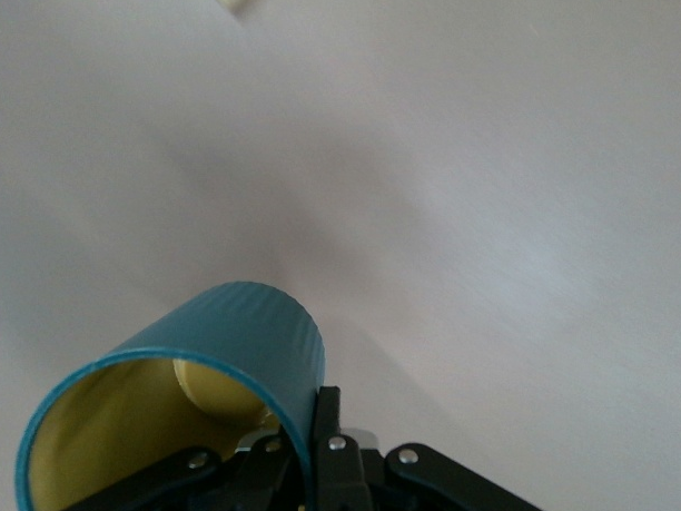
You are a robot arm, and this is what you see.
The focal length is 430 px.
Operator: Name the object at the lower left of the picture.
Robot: A blue cup with a yellow inside
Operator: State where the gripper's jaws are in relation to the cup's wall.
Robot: One inside, one outside
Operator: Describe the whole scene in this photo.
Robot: A black gripper with metal screws reaches in from the bottom edge and holds the wall of a cup that is blue outside and yellow inside. The cup is tilted so that its open end faces the camera. Behind it is a plain, pale grey surface with soft shadows, and a small, pale, blurry thing is cut off at the top edge.
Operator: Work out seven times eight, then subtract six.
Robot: Seven times eight is 56, and taking away six leaves 50.
Operator: distance camera the cup at pixel x=207, y=385
Give it in inches.
Robot: 7.6
